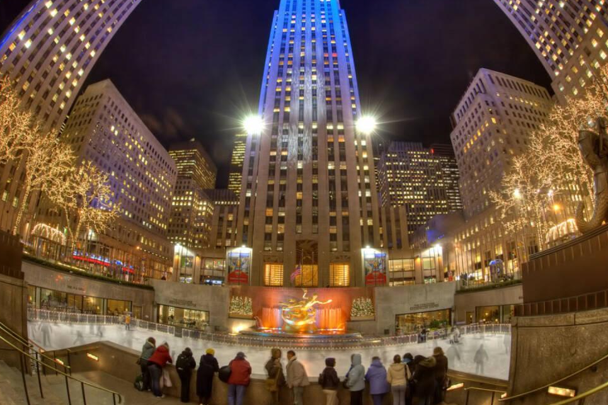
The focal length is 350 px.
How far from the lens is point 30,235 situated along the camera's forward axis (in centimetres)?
3681

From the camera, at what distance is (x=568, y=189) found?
65.7 metres

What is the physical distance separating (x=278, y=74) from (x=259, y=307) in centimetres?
5121

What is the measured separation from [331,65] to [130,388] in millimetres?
72420

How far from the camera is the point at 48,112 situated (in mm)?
68008

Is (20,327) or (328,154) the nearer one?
(20,327)

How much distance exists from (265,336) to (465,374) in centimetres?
2316

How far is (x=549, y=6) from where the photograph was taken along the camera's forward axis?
3063 inches

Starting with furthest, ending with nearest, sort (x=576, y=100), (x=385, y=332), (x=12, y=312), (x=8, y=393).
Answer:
(x=576, y=100)
(x=385, y=332)
(x=12, y=312)
(x=8, y=393)

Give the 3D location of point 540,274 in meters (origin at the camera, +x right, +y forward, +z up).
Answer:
(7.87, 11.54, -2.38)

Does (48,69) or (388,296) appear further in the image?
(48,69)

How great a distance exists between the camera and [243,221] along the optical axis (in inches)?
2641

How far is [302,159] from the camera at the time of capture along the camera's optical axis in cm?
6309

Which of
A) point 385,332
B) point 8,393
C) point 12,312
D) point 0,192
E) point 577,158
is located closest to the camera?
point 8,393

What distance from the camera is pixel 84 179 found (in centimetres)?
6383

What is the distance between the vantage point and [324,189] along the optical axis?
2380 inches

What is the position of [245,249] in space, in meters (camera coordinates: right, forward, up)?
(-8.90, 52.50, -7.04)

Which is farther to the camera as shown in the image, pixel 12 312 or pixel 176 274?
pixel 176 274

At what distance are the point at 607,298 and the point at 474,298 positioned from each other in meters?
36.3

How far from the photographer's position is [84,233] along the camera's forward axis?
66768 mm

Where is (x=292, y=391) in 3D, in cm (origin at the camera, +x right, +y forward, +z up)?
(-30, 914, -496)

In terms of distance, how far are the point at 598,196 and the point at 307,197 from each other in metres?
49.1

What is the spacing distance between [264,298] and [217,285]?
6353 millimetres
